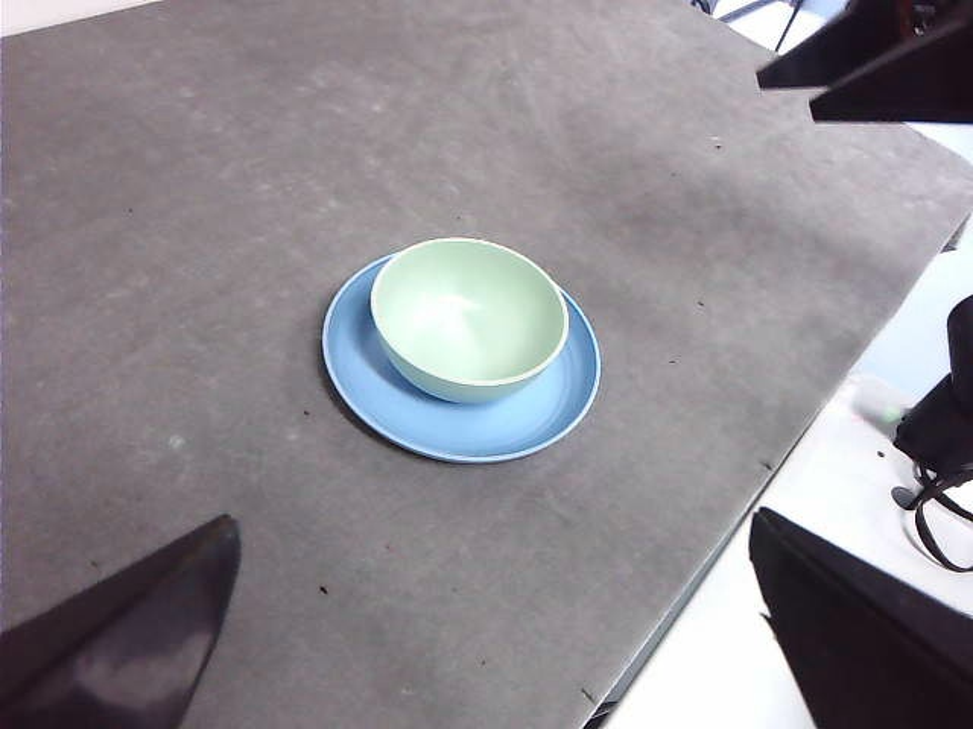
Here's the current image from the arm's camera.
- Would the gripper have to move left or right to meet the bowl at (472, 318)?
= left
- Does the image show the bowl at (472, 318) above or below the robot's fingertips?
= above
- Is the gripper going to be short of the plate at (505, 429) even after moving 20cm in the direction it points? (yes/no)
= yes
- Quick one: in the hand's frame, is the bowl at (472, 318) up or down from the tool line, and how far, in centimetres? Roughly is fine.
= 8 down
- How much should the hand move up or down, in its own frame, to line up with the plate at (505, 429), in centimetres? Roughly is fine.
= 14 down
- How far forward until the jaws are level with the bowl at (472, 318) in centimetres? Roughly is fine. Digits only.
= 41
